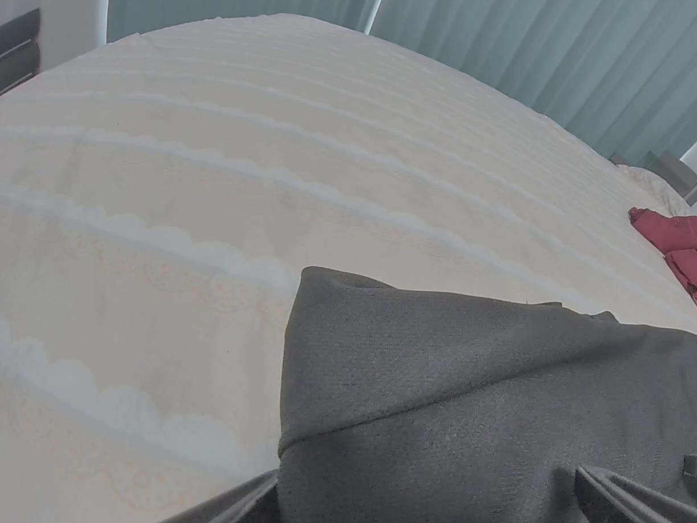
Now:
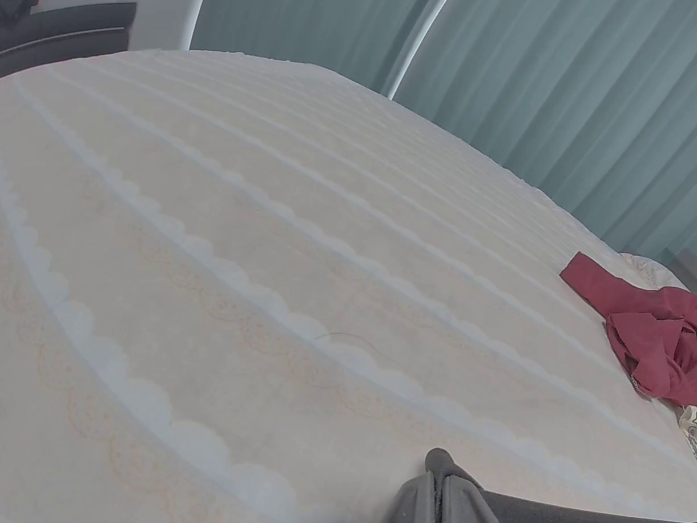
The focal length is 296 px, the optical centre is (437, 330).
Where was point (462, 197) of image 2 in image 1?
[556, 167]
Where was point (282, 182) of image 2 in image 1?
[527, 208]
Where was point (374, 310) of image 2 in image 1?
[634, 303]
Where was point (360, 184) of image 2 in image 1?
[538, 187]
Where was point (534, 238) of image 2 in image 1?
[600, 190]
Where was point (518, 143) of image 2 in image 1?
[509, 65]
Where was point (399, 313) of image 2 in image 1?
[638, 300]
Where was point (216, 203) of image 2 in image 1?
[538, 249]
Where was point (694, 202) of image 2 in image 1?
[674, 109]
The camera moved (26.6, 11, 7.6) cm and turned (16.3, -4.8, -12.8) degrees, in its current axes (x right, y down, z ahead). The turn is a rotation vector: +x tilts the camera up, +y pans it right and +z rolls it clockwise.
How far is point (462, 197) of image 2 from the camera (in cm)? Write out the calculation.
Match in image 1: (556, 167)
Lens distortion: too large to triangulate
Depth: about 43.6 cm
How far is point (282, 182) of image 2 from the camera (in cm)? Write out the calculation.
Match in image 1: (527, 208)
Lens distortion: too large to triangulate
Depth: about 22.0 cm
